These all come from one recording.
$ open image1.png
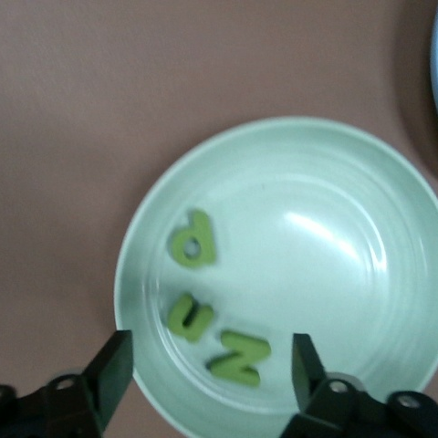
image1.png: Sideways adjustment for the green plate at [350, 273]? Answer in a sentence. The arm's lateral step to align the jaws with the green plate at [350, 273] is 8.3 centimetres to the right.
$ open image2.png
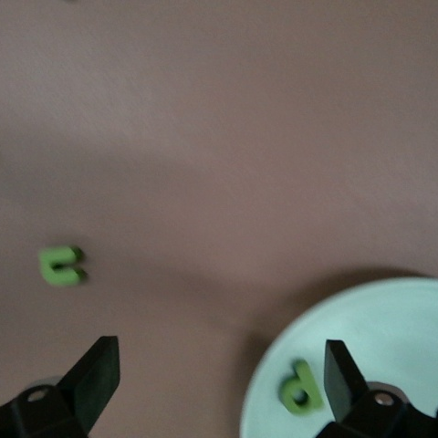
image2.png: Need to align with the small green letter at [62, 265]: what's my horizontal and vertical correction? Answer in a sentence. Aligning the claw with the small green letter at [62, 265] in the gripper frame takes 11.1 centimetres to the left and 2.8 centimetres up.
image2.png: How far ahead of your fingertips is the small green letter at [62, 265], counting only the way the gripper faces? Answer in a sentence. Measured along the approach axis, the fingertips are short of the small green letter at [62, 265] by 7.3 centimetres.
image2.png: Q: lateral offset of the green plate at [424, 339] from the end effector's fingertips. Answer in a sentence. Seen from the wrist camera, the green plate at [424, 339] is offset from the fingertips by 12.4 centimetres to the right.
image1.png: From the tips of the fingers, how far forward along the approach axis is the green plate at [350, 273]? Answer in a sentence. Depth-wise, along the approach, the green plate at [350, 273] lies in front of the fingers by 6.2 centimetres.
